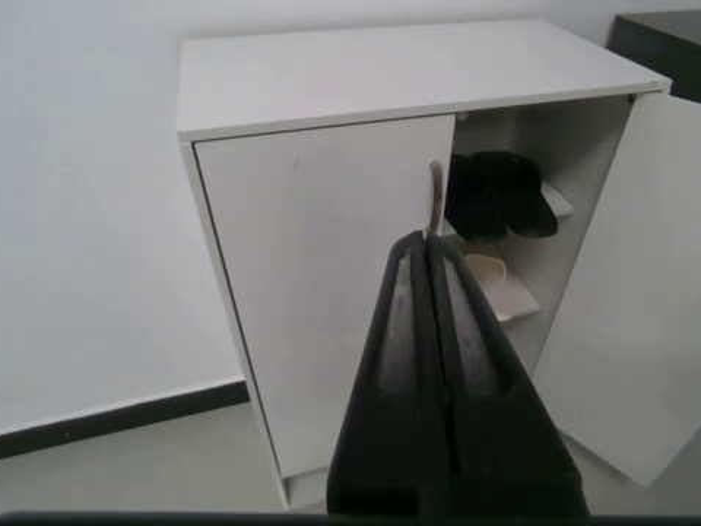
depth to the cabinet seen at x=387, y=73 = 414 mm
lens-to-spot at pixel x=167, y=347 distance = 782 mm
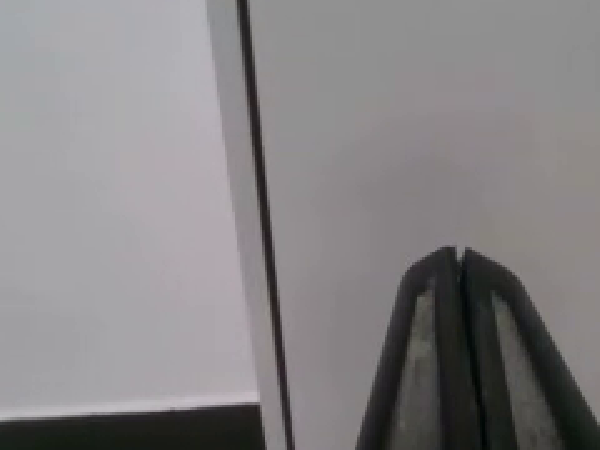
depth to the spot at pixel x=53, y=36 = 458 mm
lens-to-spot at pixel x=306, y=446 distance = 298 mm
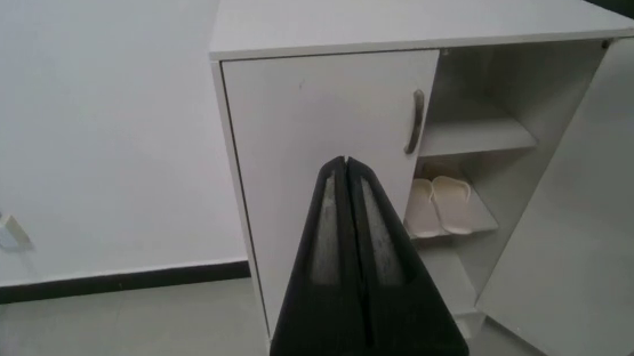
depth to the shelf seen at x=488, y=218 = 652 mm
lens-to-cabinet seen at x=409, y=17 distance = 381 mm
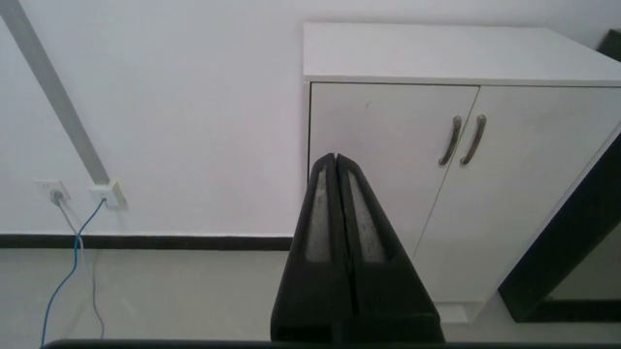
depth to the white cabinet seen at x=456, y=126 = 406 mm
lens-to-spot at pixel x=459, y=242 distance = 578 mm
